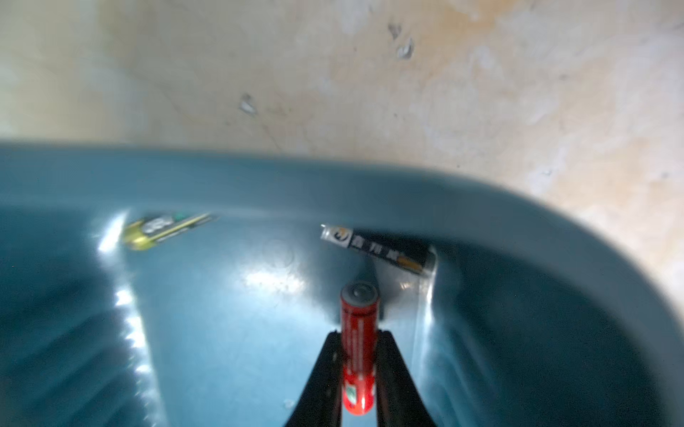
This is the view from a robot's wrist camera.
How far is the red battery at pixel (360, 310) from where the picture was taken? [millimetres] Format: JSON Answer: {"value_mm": 76}
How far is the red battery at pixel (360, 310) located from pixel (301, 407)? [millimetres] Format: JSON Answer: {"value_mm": 28}
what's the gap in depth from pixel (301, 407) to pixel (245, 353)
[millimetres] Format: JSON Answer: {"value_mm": 47}
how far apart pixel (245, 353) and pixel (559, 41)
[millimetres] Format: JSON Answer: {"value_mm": 161}
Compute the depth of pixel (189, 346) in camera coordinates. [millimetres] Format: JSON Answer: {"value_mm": 105}
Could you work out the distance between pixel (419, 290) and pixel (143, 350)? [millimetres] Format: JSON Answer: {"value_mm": 121}
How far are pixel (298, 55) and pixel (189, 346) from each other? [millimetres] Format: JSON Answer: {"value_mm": 119}
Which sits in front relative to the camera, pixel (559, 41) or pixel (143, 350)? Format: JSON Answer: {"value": "pixel (559, 41)"}
